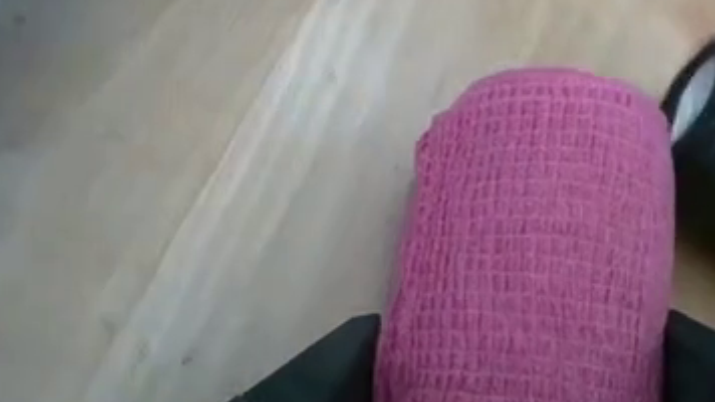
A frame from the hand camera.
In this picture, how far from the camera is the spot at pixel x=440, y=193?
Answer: about 10.0 cm
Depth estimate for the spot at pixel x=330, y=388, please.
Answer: about 7.7 cm
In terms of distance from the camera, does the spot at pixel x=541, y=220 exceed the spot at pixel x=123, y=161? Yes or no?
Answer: no
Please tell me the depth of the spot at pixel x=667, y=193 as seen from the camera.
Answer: about 9.8 cm
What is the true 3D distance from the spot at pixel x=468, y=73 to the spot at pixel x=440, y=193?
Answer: about 4.5 cm
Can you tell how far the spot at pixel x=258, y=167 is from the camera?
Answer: about 12.3 cm
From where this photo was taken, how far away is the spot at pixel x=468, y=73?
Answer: about 13.5 cm
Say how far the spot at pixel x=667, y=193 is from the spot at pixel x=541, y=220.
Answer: about 2.5 cm
